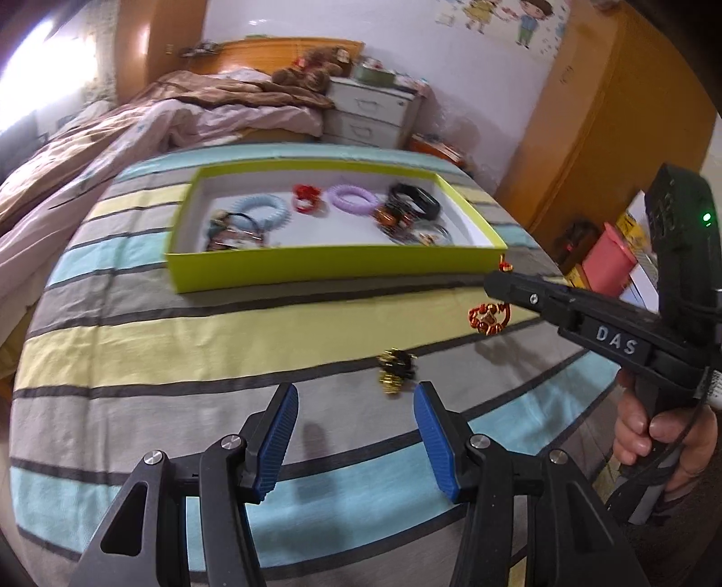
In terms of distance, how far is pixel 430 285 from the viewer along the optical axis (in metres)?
0.22

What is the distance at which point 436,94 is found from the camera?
116.4 cm

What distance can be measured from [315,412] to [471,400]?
98mm

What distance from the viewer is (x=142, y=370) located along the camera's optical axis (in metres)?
0.12

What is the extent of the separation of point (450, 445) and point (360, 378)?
0.285ft

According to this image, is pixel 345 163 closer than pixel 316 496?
No

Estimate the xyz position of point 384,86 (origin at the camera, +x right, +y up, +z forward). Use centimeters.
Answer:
(12.1, 104.4, 93.4)

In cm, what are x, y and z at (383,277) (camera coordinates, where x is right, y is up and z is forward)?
(2.0, 3.0, 21.4)

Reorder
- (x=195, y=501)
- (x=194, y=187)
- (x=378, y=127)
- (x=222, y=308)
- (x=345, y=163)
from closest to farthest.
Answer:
(x=195, y=501), (x=222, y=308), (x=194, y=187), (x=345, y=163), (x=378, y=127)

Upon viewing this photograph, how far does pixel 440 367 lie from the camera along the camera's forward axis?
0.570 feet

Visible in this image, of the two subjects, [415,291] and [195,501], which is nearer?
[195,501]

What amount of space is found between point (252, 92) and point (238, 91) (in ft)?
0.23

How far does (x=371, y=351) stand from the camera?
17.1 cm

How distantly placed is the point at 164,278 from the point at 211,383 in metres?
0.09

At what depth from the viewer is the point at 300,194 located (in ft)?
0.77

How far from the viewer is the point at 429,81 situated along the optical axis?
3.683 ft

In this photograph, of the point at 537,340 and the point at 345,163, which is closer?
the point at 537,340

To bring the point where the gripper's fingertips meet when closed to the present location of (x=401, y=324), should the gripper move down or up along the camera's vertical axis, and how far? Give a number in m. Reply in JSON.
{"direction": "up", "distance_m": 0.029}

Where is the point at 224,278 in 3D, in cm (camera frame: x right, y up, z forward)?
(-8.8, 2.5, 16.6)

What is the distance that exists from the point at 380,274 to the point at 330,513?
0.17m

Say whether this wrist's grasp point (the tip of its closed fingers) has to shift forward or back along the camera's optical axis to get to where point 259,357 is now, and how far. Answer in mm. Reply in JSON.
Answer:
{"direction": "forward", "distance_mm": 20}

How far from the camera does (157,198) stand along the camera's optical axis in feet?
0.74

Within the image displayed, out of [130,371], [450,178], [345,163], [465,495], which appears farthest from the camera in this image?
[450,178]

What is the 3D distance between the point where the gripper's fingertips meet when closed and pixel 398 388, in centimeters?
3.6

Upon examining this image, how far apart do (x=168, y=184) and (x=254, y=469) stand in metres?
0.34

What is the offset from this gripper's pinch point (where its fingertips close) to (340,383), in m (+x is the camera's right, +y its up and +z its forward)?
(-0.009, -0.003, 0.023)

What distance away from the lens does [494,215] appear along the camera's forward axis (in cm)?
35.1
